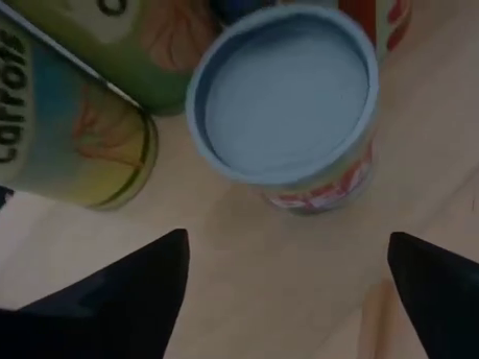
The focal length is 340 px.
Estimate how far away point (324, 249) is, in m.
0.148
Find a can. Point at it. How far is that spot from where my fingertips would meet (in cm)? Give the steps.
Where the fingertips would meet: pixel (297, 250), depth ≈ 11.0 cm
Can: pixel (36, 130), depth ≈ 12.9 cm
Ahead = object depth - fingertip depth = 12.9 - 11.0 = 1.9 cm
Right of the fingertips ≈ -9.9 cm
Down from the fingertips ≈ -4.2 cm
Straight-line distance = √(ahead² + right² + down²) = √(1.9² + (-9.9)² + (-4.2)²) = 10.9 cm
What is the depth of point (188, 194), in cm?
17.6
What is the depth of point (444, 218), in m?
0.267
